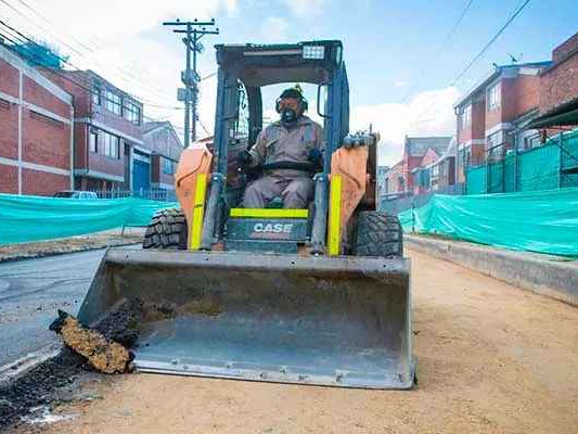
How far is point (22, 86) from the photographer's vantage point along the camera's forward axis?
24.0m

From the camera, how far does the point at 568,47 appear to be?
2176 cm

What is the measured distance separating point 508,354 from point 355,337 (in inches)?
56.0

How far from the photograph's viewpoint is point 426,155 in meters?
55.4

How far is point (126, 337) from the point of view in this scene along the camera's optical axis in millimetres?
3598

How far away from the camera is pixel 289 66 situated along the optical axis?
17.4ft

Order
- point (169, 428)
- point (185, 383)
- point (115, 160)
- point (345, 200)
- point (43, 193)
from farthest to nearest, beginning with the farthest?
point (115, 160), point (43, 193), point (345, 200), point (185, 383), point (169, 428)

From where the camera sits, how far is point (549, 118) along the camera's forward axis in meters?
14.1

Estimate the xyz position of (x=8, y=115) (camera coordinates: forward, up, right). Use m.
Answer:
(22.92, 4.78, -13.22)

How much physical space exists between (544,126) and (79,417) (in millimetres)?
15292

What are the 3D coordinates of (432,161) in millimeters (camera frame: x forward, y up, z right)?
(53151, 5670, 14408)

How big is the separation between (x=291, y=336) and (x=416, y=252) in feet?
44.5

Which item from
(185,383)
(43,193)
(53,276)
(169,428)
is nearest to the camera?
(169,428)

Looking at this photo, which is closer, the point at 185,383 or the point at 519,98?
the point at 185,383

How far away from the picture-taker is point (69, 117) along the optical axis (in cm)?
2935

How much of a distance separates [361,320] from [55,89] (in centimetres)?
2846

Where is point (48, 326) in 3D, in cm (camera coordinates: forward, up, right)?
(461, -103, -226)

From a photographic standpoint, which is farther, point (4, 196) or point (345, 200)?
point (4, 196)

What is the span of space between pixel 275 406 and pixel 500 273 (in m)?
7.43

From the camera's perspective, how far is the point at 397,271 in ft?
11.8

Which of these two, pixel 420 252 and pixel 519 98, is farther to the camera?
pixel 519 98

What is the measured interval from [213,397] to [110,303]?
1.35 metres

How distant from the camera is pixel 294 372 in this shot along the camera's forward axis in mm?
3320
